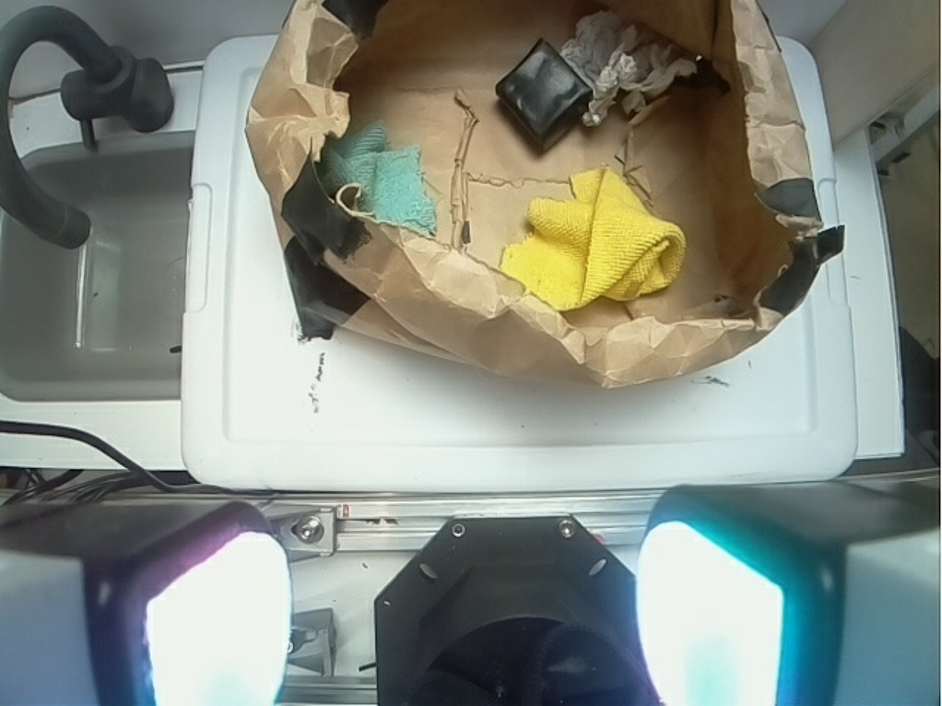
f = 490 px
[INFO] the black box width across: 0.05 metres.
[INFO] straight-line distance the black box seen at (542, 90) to the paper basin seen at (442, 287): 0.17 metres.
[INFO] the paper basin observed depth: 0.18 metres.
